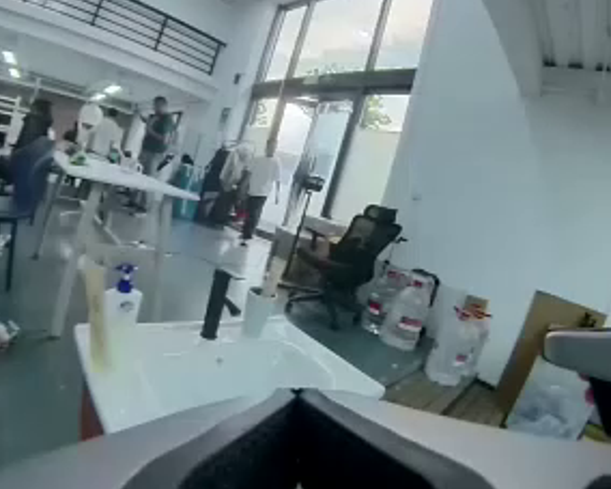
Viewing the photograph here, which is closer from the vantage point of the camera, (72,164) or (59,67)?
(72,164)

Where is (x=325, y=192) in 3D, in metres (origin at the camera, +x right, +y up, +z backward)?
(0.276, 0.689, -4.279)

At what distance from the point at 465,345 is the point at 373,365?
2.232ft

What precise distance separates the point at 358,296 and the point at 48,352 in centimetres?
265.7

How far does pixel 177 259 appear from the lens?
111.56 inches

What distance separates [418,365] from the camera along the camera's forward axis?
220.4 cm

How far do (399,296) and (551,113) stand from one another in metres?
2.08

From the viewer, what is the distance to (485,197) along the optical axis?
8.907ft

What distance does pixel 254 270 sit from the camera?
333.9 cm

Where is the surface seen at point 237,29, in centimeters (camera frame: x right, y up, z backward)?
(-132.0, 429.3, -562.7)

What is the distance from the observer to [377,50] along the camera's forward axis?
388.0 centimetres

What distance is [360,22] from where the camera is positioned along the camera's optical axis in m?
4.12

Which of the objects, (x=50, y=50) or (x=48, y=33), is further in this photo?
(x=50, y=50)

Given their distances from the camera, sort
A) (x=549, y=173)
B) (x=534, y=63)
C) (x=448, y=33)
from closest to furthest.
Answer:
(x=534, y=63)
(x=549, y=173)
(x=448, y=33)

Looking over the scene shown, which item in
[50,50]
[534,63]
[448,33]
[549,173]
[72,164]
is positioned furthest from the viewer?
[50,50]

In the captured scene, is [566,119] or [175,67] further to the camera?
[175,67]

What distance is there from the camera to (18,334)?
103.8 centimetres

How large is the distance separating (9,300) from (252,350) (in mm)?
1367

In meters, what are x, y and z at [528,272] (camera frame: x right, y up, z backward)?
(1.854, -0.246, -2.430)

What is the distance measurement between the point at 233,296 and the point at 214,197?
3.08 m

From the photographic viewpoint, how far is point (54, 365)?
3.300ft

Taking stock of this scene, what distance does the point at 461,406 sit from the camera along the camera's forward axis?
2.08 metres

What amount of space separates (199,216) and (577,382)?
510.3cm
